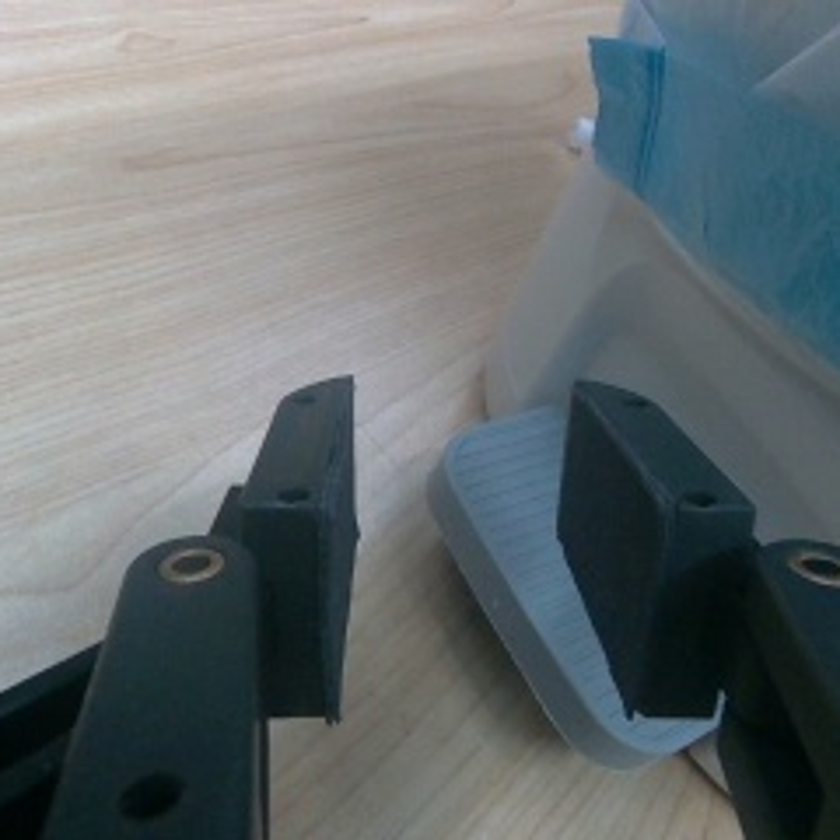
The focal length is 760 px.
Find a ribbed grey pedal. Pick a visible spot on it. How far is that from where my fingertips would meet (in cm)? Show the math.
Where the fingertips would meet: pixel (456, 471), depth ≈ 11.4 cm
Ribbed grey pedal: pixel (498, 477), depth ≈ 14.3 cm
Ahead = object depth - fingertip depth = 14.3 - 11.4 = 2.9 cm
Right of the fingertips ≈ 1.0 cm
Down from the fingertips ≈ 0.3 cm
Distance = √(ahead² + right² + down²) = √(2.9² + 1.0² + 0.3²) = 3.1 cm
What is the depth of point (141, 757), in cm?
5.1
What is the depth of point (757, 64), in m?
0.096
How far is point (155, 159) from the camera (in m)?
0.220
